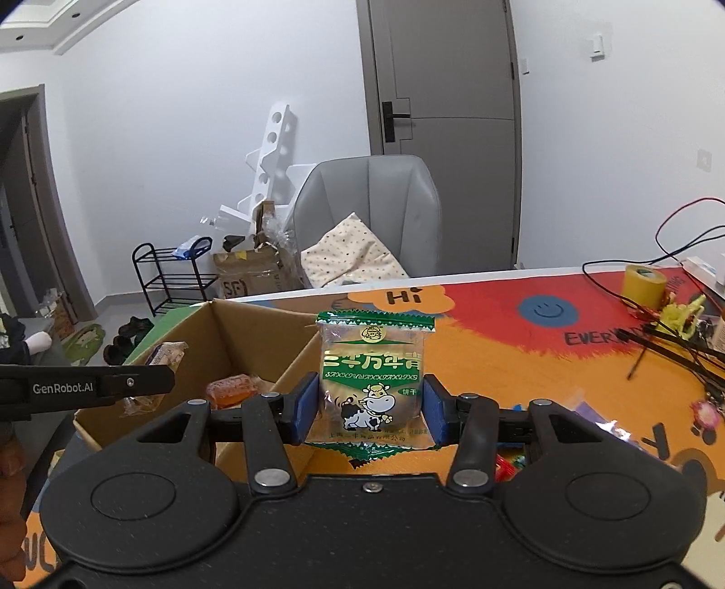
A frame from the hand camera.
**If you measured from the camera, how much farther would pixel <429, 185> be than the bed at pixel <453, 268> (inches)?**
This image doesn't seem to have a bed in it.

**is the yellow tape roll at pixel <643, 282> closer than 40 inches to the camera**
yes

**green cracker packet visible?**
yes

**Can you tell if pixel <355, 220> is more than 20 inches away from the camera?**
yes

